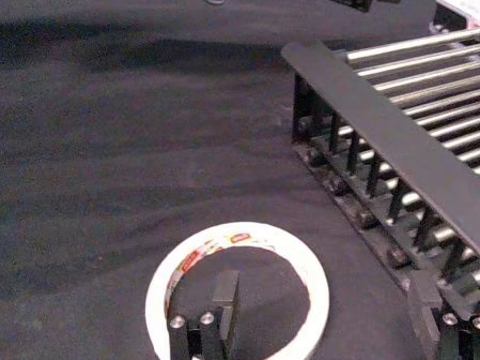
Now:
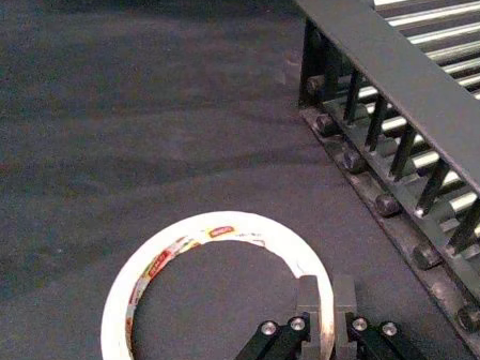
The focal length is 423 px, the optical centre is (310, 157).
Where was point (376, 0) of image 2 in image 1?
[355, 54]
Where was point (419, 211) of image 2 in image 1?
[389, 220]
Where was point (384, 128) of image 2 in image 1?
[362, 158]
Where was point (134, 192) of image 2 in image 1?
[157, 213]
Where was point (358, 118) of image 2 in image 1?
[341, 150]
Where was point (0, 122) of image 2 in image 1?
[46, 161]
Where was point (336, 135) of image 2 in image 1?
[323, 165]
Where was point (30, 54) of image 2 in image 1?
[68, 106]
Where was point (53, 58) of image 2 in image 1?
[87, 109]
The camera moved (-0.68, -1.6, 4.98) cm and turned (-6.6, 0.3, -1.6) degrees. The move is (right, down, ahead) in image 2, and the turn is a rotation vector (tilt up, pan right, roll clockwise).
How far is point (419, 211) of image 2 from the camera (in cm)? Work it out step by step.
Same point in image 1: (389, 220)
Lens distortion: small
Without the rotation = (389, 220) rotated by (6.6, -0.3, 1.6) degrees = (385, 173)
Disparity in y = 173 - 211 = -38 px
Pixels from centre = 173 - 157 = 16 px
Depth = (focal length * move down - pixels from centre * move ahead) / disparity = (423 * (-1.6) - 16 * 4.98) / (-38) = (-676.8 - 79.68) / (-38) = -756.48 / (-38) = 19.9 cm
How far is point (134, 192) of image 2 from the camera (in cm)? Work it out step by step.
Same point in image 1: (157, 213)
Lens distortion: small
Without the rotation = (157, 213) rotated by (6.6, -0.3, 1.6) degrees = (155, 160)
Disparity in y = 160 - 192 = -32 px
Pixels from centre = 160 - 157 = 3 px
Depth = (focal length * move down - pixels from centre * move ahead) / disparity = (423 * (-1.6) - 3 * 4.98) / (-32) = (-676.8 - 14.94) / (-32) = -691.74 / (-32) = 21.6 cm
